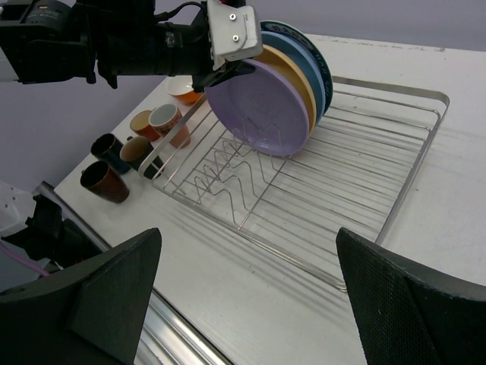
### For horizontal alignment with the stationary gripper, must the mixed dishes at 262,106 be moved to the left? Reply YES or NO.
YES

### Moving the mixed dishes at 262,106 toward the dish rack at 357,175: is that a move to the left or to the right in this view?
Right

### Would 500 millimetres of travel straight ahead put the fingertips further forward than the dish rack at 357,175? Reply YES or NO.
YES

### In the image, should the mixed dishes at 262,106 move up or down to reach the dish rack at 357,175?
Down

